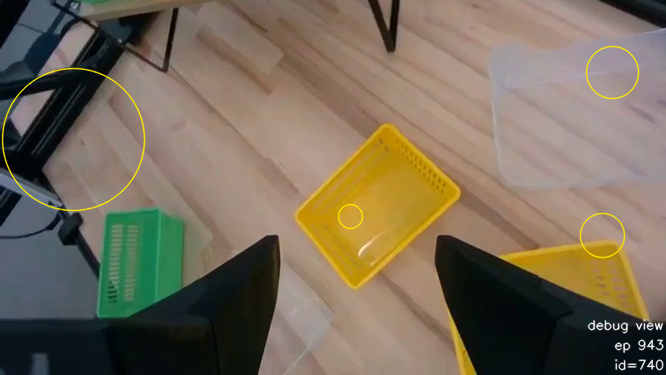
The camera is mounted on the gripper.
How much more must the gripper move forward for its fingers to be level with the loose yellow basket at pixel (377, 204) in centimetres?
29.0cm
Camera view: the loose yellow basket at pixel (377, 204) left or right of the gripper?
Right
